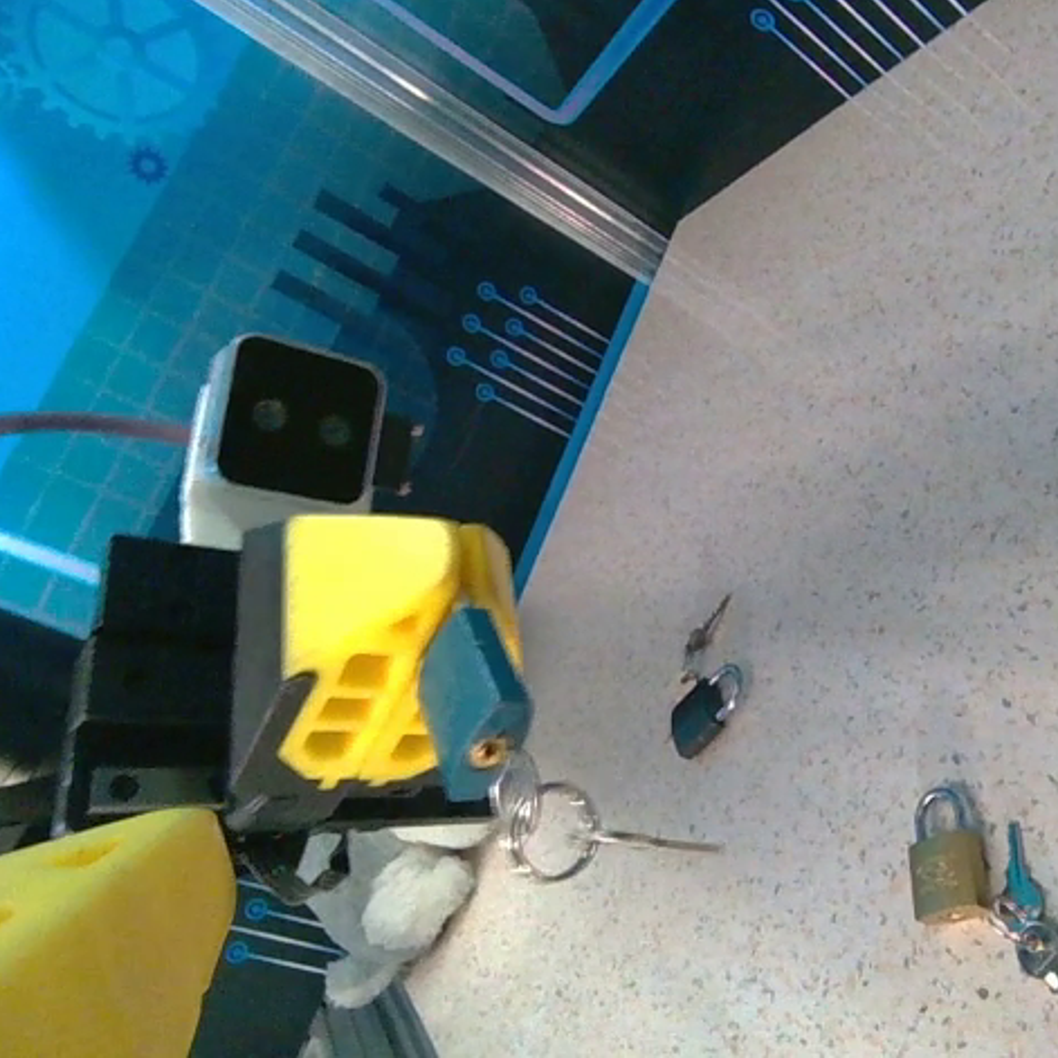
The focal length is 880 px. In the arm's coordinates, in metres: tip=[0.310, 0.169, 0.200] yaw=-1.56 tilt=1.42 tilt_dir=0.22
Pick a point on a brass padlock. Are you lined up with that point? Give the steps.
Brass padlock: pixel (946, 856)
Where the gripper would land if it went straight down: right of the image
Offset right in the image: about -0.088 m
Offset up in the image: about 0.096 m
Image right, in the arm's axes = (cos(yaw), sin(yaw)) = (cos(-1.56), sin(-1.56)) = (0.011, -1.000)
Image up, in the arm's axes = (-sin(yaw), cos(yaw)) = (1.000, 0.011)
Move = offset right * image right + offset up * image up = -0.088 * (0.011, -1.000) + 0.096 * (1.000, 0.011) = (0.095, 0.089) m
New position = tip + move = (0.310, 0.169) + (0.095, 0.089) = (0.405, 0.258) m
Length of the move = sqrt(0.095^2 + 0.089^2) = 0.130 m
Lined up (within 0.02 m)? 0.130 >= 0.02, so no
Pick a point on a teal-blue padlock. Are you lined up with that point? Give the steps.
Teal-blue padlock: pixel (470, 677)
Where the gripper would land if it went straight down: right of the image
Offset right in the image: about -0.046 m
Offset up in the image: about 0.053 m
Image right, in the arm's axes = (cos(yaw), sin(yaw)) = (cos(-1.56), sin(-1.56)) = (0.011, -1.000)
Image up, in the arm's axes = (-sin(yaw), cos(yaw)) = (1.000, 0.011)
Move = offset right * image right + offset up * image up = -0.046 * (0.011, -1.000) + 0.053 * (1.000, 0.011) = (0.052, 0.047) m
New position = tip + move = (0.310, 0.169) + (0.052, 0.047) = (0.362, 0.216) m
Length of the move = sqrt(0.052^2 + 0.047^2) = 0.070 m
Lined up (within 0.02 m)? 0.070 >= 0.02, so no
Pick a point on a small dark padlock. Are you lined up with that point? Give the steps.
Small dark padlock: pixel (706, 715)
Where the gripper would land if it went straight down: right of the image
Offset right in the image: about -0.199 m
Offset up in the image: about 0.218 m
Image right, in the arm's axes = (cos(yaw), sin(yaw)) = (cos(-1.56), sin(-1.56)) = (0.011, -1.000)
Image up, in the arm's axes = (-sin(yaw), cos(yaw)) = (1.000, 0.011)
Move = offset right * image right + offset up * image up = -0.199 * (0.011, -1.000) + 0.218 * (1.000, 0.011) = (0.216, 0.201) m
New position = tip + move = (0.310, 0.169) + (0.216, 0.201) = (0.526, 0.370) m
Length of the move = sqrt(0.216^2 + 0.201^2) = 0.295 m
Lined up (within 0.02 m)? 0.295 >= 0.02, so no
